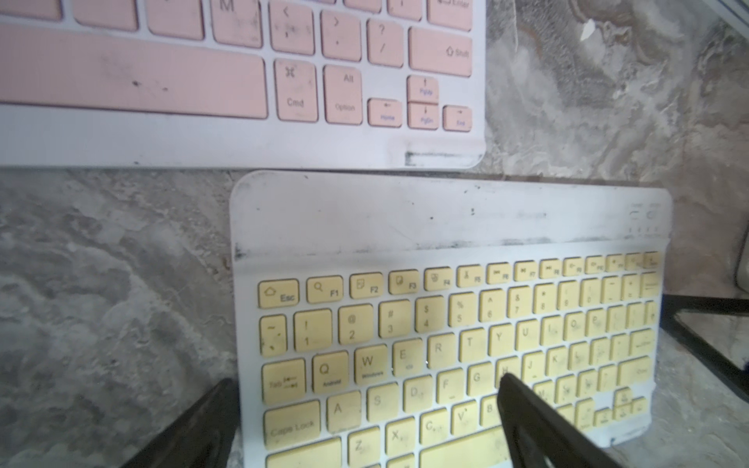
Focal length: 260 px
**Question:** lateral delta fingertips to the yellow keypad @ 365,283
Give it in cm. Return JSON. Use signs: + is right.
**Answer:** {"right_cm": -0.1}

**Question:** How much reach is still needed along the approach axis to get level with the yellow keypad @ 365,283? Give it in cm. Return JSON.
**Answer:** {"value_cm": 1.9}

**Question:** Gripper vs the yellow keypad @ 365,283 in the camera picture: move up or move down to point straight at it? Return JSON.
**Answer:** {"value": "up"}

